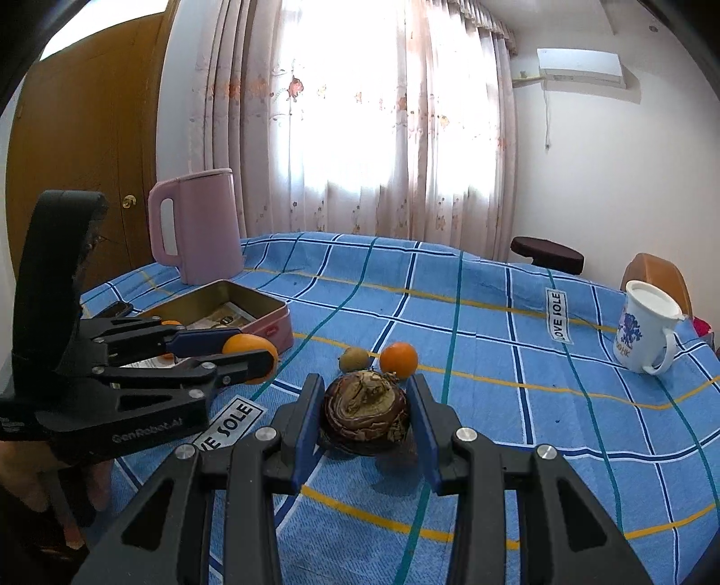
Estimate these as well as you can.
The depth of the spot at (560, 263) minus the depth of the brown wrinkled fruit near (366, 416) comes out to 1.446 meters.
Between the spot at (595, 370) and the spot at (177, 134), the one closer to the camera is the spot at (595, 370).
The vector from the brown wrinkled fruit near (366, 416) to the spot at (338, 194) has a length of 1.318 meters.
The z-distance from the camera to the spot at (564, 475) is 0.051 meters.
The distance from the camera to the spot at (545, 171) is 1.793 meters.
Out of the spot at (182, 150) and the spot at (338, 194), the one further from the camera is the spot at (338, 194).
